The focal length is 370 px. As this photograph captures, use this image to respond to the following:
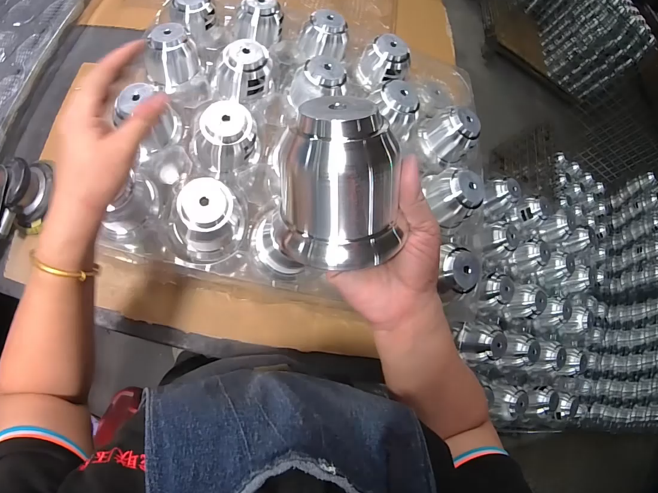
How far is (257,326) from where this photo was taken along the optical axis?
50.7 centimetres

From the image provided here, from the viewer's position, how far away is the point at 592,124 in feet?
4.410

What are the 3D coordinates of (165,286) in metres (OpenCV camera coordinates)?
(-0.227, 0.058, 0.482)

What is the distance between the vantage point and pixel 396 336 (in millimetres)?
255

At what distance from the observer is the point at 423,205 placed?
0.232m

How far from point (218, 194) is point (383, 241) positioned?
210 millimetres

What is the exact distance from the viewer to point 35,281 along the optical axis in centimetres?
21.1

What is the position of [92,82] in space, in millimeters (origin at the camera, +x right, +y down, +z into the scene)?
(-154, -111, 191)

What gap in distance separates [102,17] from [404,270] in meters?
0.707

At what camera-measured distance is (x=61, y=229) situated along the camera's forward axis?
0.669ft

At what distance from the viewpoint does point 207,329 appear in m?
0.487

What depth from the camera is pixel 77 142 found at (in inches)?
7.60

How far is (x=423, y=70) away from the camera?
66.5cm

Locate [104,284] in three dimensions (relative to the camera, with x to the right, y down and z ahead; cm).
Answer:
(-31.4, 5.7, 45.2)

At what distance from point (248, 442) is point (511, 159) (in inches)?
70.87
